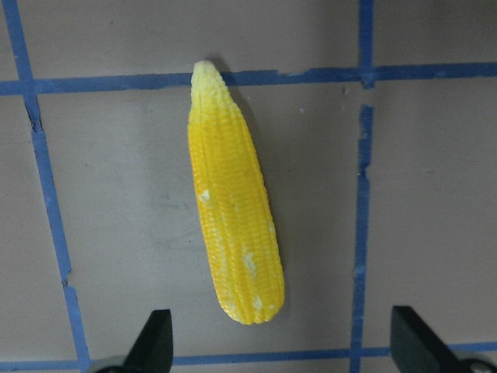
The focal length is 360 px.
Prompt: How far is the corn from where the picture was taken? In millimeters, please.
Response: 245

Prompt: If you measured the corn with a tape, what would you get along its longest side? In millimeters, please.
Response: 188

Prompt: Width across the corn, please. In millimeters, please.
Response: 47

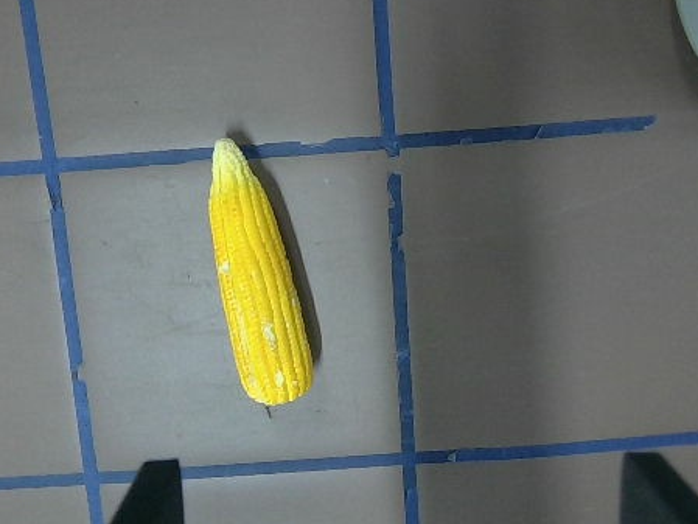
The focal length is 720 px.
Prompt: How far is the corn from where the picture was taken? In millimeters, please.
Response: 495

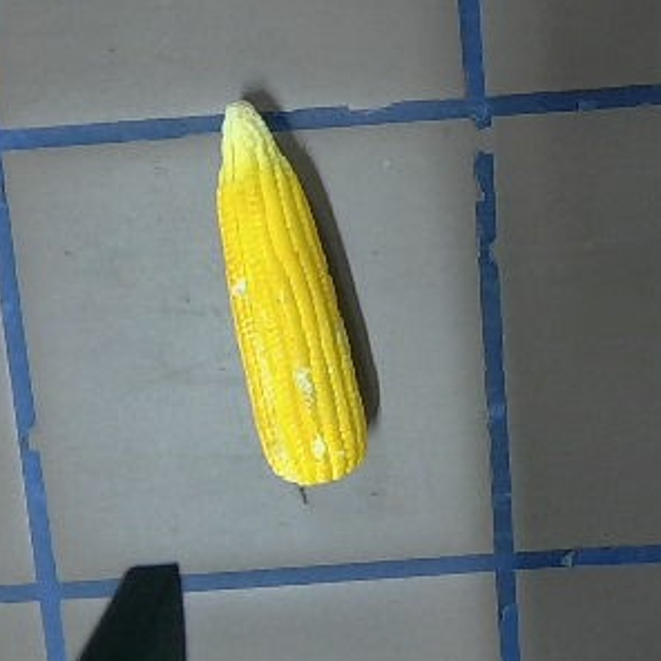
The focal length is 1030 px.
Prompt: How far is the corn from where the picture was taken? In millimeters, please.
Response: 494

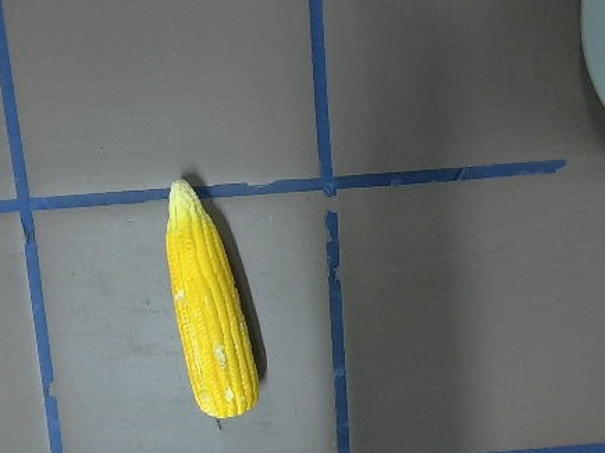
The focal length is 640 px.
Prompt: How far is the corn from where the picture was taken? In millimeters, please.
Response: 495

